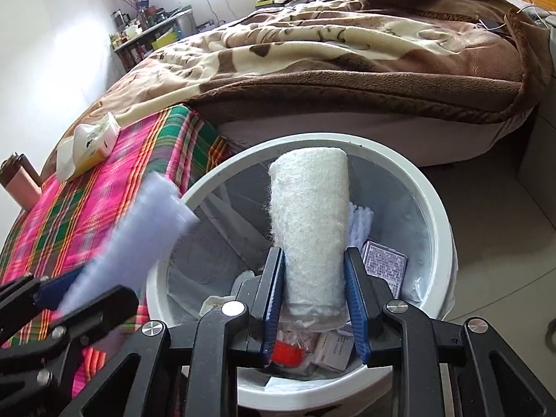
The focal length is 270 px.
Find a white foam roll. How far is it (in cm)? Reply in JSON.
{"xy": [307, 179], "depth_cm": 14.0}
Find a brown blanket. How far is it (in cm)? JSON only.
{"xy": [405, 46], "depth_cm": 52.9}
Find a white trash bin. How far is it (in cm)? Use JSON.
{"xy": [229, 242], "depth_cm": 28.4}
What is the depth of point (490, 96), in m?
0.437
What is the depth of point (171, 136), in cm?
36.8
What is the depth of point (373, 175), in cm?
24.3
